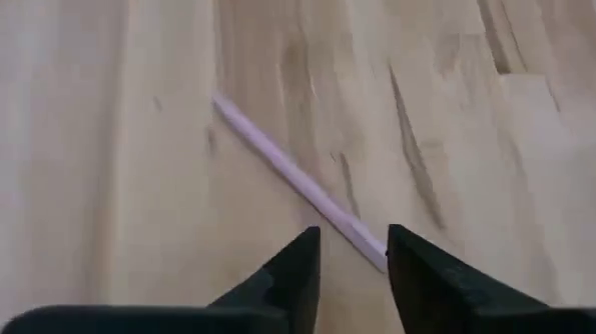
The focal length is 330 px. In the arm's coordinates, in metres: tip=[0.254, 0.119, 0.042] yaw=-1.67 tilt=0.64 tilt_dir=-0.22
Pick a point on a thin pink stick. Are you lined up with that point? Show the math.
Thin pink stick: at (346, 221)
Spot straight below the gripper: (333, 249)
Gap right in the image: about 0.007 m
Gap up in the image: about 0.015 m
Image right, in the arm's axes = (cos(yaw), sin(yaw)) = (cos(-1.67), sin(-1.67)) = (-0.099, -0.995)
Image up, in the arm's axes = (-sin(yaw), cos(yaw)) = (0.995, -0.099)
Move = gap right * image right + gap up * image up = 0.007 * (-0.099, -0.995) + 0.015 * (0.995, -0.099) = (0.014, -0.008) m
Goal = tip + move = (0.254, 0.119) + (0.014, -0.008) = (0.268, 0.111) m
Distance to move = sqrt(0.014^2 + (-0.008)^2) = 0.016 m
Lined up (within 0.02 m)? 0.016 < 0.02, so yes
